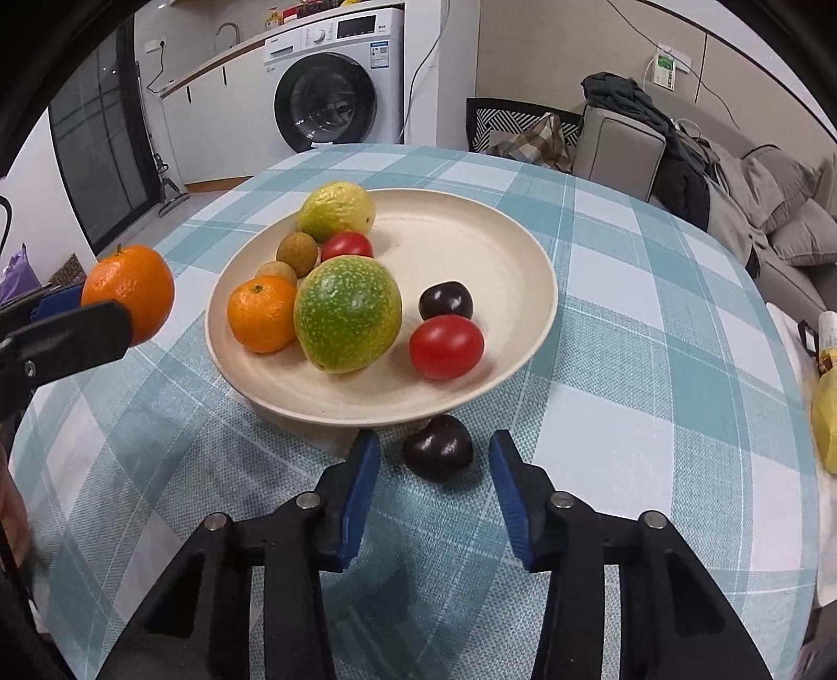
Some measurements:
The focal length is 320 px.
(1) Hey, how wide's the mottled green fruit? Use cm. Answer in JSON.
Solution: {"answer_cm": 4.6}
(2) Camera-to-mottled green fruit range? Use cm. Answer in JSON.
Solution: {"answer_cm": 11.7}
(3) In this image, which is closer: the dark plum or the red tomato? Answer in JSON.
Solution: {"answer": "red tomato"}
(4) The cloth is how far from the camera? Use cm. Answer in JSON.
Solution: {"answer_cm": 13.7}
